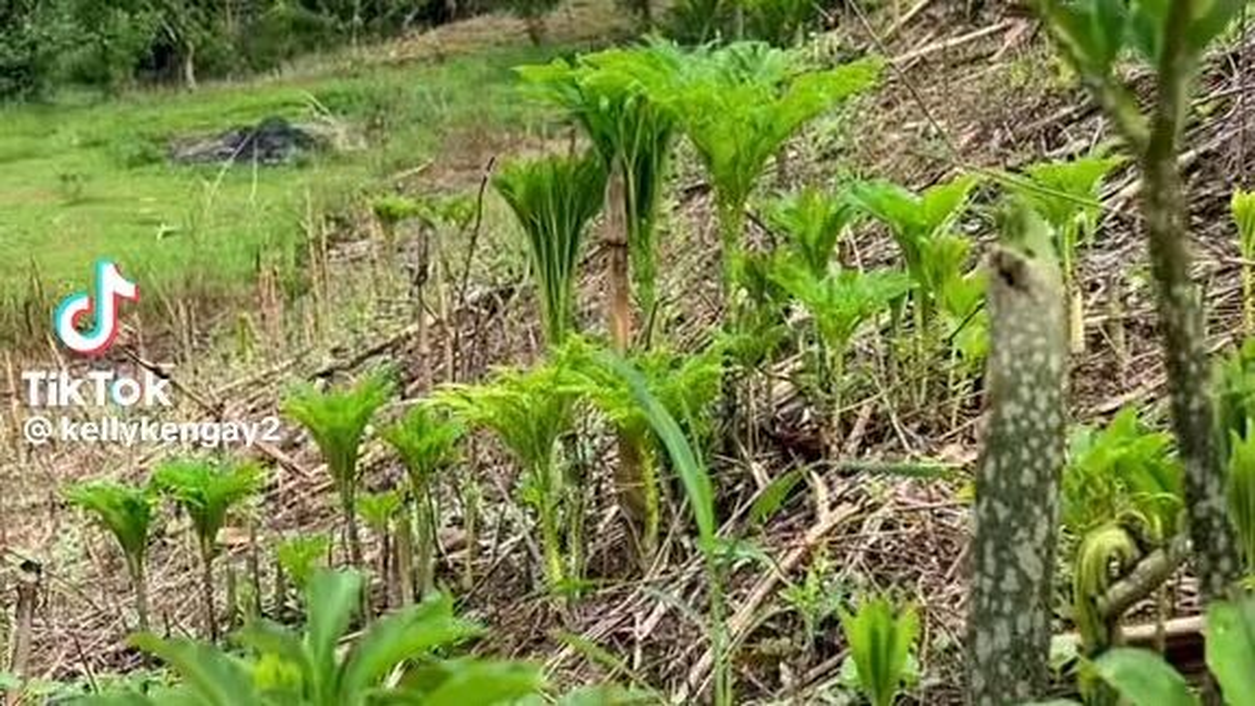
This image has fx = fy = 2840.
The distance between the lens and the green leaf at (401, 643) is 3.9 m.
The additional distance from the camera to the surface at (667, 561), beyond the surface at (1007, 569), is 2.2 m.
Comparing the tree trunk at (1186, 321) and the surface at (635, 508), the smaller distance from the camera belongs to the tree trunk at (1186, 321).
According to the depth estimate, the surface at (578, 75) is 5.7 m from the camera.
